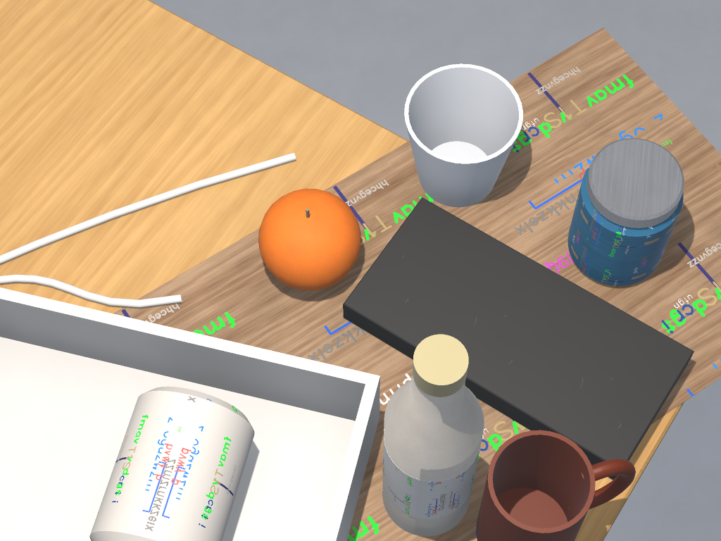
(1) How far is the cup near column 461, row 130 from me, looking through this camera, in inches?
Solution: 42.8 inches
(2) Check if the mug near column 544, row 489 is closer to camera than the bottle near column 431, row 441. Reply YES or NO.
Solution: NO
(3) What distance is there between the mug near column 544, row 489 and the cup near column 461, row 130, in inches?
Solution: 11.3 inches
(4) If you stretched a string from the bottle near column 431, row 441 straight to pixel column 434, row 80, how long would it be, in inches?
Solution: 12.6 inches
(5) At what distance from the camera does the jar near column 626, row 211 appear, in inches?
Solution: 37.6 inches
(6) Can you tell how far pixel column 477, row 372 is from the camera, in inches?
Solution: 38.9 inches
